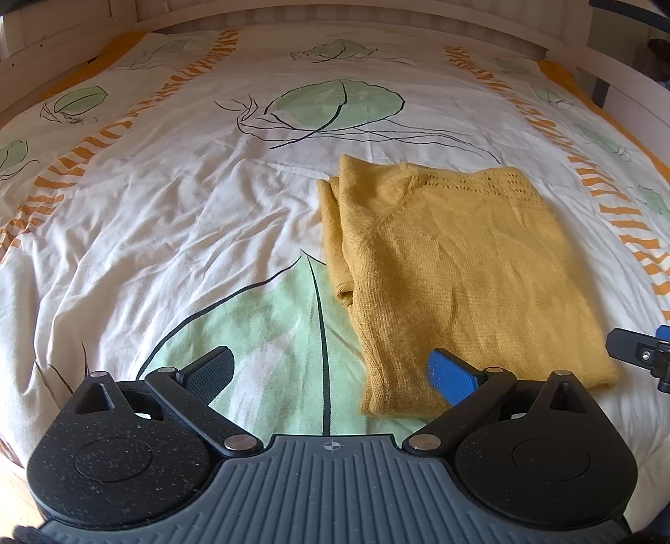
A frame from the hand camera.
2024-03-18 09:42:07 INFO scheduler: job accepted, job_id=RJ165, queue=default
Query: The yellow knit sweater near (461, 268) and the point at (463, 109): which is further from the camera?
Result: point at (463, 109)
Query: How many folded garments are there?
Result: There is one folded garment.
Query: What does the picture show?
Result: A folded mustard-yellow knit garment lies on a white sheet with green leaf and orange stripe patterns, with a black gripper in the foreground.
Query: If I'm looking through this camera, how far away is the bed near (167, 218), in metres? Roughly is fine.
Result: 0.27
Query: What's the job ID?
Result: The job ID is RJ165.
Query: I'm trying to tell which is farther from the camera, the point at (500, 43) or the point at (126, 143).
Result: point at (500, 43)
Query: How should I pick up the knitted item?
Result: Pinch a thick folded edge gently and lift slowly so the knit doesn't snag or unfold.
